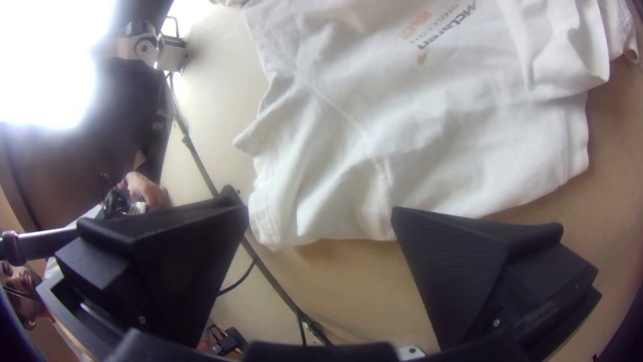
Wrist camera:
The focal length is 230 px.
distance camera point (239,128)
Answer in mm.
approx. 290 millimeters

Ranking point (491,97) and point (297,115) by distance from the camera, which comes out farther?
point (297,115)

How far from the camera would you say point (311,318) is? Answer in mm.
approx. 250 millimeters

In terms of depth, which comes first from the camera: point (393,43) or point (271,196)?
point (393,43)

